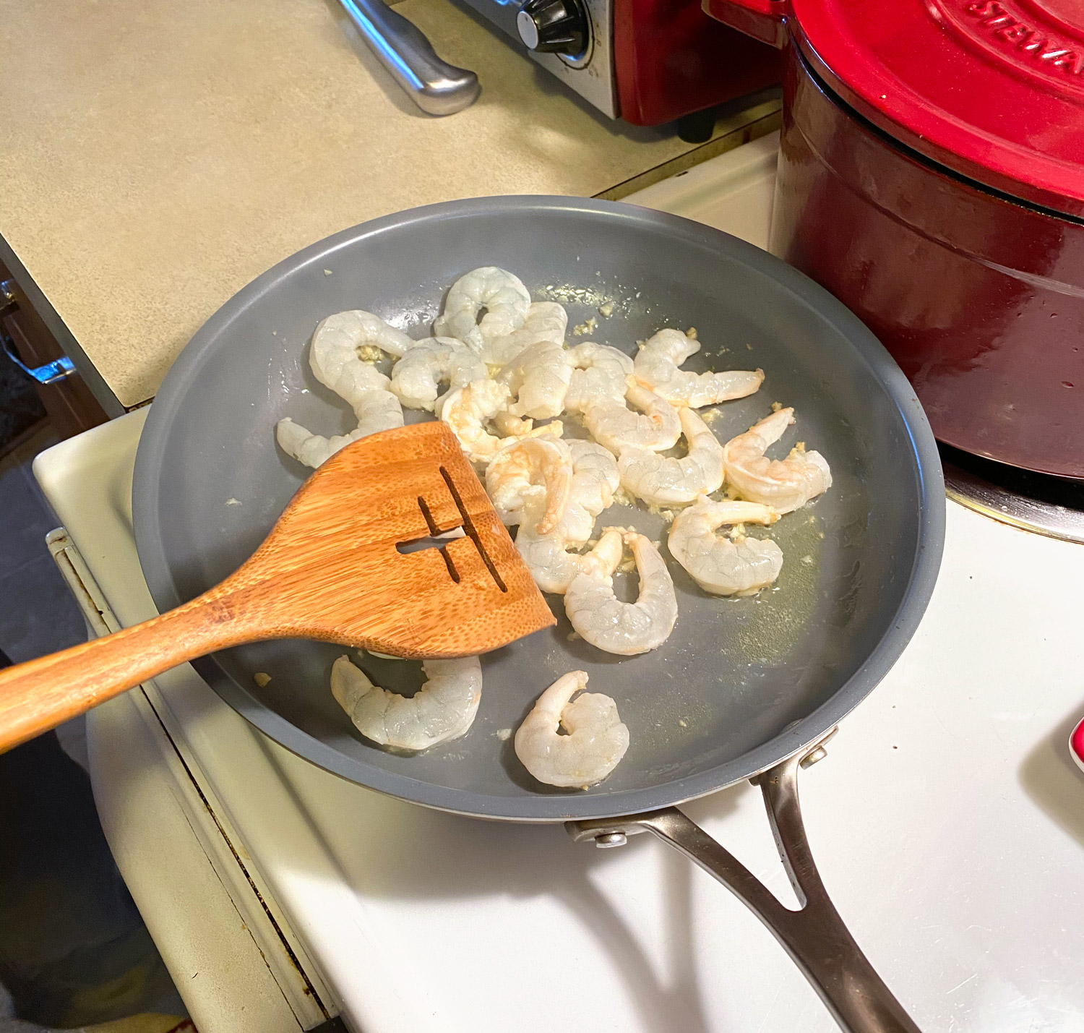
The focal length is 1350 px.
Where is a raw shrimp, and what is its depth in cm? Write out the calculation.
Location: (414, 710)
Endpoints: (340, 705), (477, 701)
Size in the image = √((477 - 340)² + (705 - 701)²) = 137 px
True size ≈ 5.2 cm
Depth = focal length · true size / size in the image = 1350 · 5.2 / 137 = 51.2 cm
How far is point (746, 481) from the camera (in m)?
0.57
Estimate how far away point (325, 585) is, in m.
0.48
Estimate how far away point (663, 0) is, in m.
0.63
